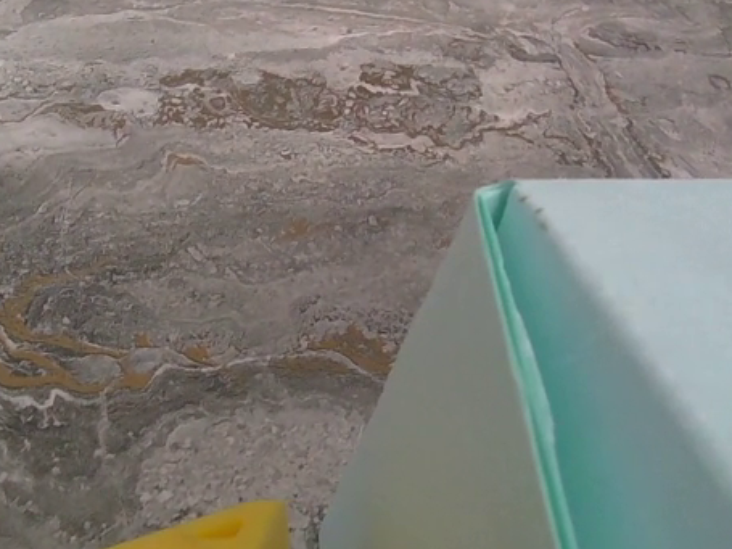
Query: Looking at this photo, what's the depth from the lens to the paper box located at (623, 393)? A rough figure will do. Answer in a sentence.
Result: The distance from the camera to the paper box located at (623, 393) is 6 cm.
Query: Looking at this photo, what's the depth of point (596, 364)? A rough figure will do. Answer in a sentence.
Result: The distance from the camera to point (596, 364) is 6 cm.
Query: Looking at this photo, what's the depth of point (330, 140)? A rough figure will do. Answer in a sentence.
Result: The distance from the camera to point (330, 140) is 21 cm.
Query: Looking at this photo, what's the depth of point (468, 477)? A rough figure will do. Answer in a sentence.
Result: The distance from the camera to point (468, 477) is 8 cm.
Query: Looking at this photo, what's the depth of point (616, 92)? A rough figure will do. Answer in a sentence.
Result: The distance from the camera to point (616, 92) is 27 cm.
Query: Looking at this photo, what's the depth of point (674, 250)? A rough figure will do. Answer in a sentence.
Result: The distance from the camera to point (674, 250) is 7 cm.
